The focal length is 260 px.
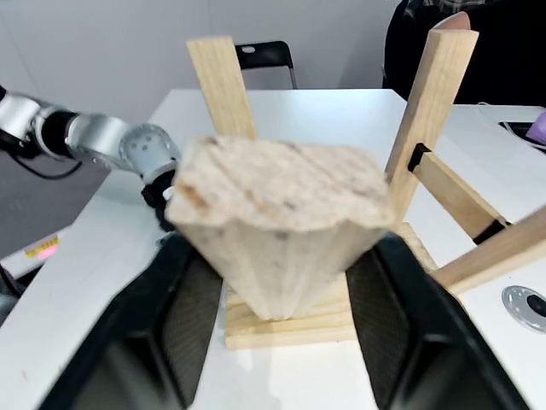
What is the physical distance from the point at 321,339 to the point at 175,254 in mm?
215

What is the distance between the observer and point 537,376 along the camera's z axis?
0.771 feet

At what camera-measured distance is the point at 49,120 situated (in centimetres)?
32.3

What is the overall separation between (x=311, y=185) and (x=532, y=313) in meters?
0.363

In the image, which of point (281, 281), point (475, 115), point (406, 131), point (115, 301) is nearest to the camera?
point (115, 301)

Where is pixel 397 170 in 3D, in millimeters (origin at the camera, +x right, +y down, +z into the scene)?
(106, -42, 227)

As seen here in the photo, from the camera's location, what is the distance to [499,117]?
0.702 m

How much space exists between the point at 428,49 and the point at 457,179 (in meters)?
0.093

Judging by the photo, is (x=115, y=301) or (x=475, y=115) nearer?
(x=115, y=301)

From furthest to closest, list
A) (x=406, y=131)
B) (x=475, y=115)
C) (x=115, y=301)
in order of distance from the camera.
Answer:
1. (x=475, y=115)
2. (x=406, y=131)
3. (x=115, y=301)

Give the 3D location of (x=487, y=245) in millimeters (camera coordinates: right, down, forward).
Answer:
(117, 15, 144)

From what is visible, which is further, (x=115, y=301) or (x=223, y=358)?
(x=223, y=358)

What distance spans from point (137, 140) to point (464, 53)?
0.304 meters

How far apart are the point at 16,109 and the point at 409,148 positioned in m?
0.451

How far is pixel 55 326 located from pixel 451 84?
401 mm

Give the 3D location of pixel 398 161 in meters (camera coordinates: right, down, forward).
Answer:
(0.104, -0.049, 0.221)

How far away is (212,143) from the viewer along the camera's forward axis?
6.5 cm

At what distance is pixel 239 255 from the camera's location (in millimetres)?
70

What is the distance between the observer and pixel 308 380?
0.741ft

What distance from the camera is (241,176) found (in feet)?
0.205

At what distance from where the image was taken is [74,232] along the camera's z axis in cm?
33.9

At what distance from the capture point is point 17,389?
8.24 inches
